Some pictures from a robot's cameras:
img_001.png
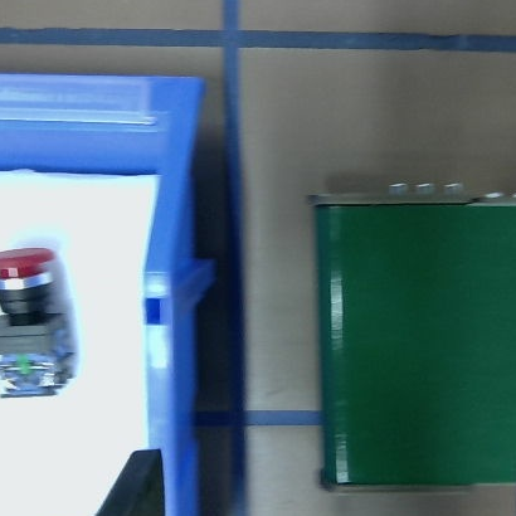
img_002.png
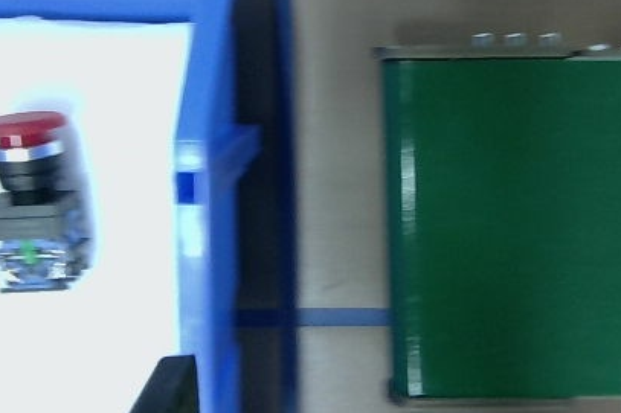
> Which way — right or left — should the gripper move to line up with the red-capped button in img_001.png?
left
